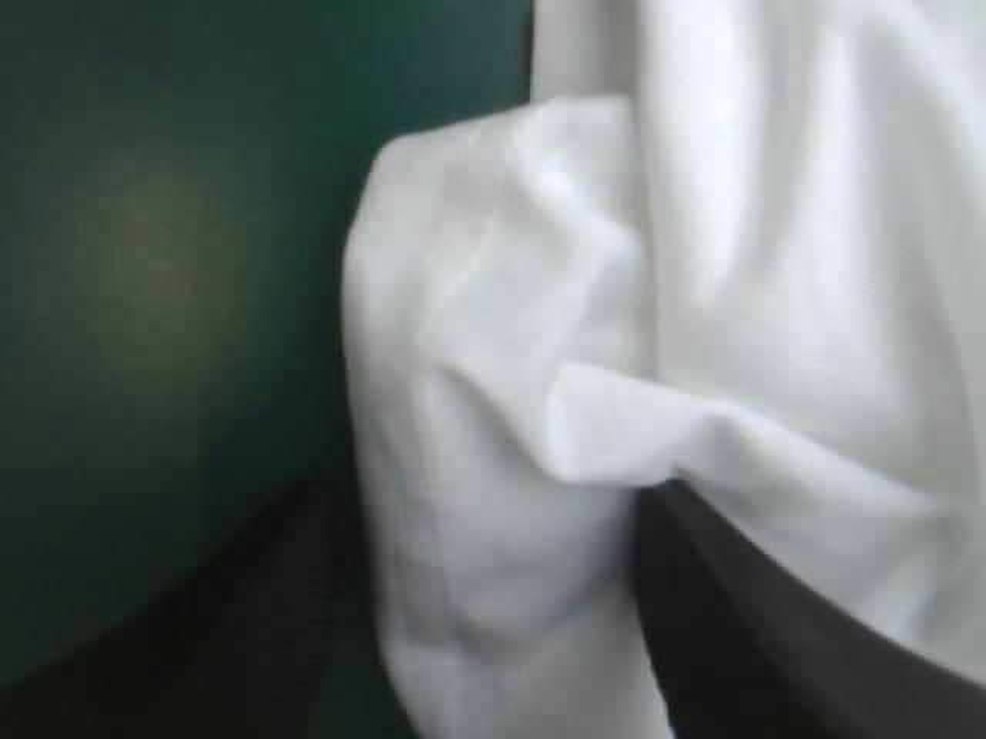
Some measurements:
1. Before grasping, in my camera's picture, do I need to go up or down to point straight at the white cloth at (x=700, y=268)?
up
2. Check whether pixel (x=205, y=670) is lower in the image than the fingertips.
yes
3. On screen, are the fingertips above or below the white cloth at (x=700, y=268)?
below
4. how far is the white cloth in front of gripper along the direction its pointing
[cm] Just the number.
1.0
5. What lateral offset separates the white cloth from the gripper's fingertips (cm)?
3.1 to the right
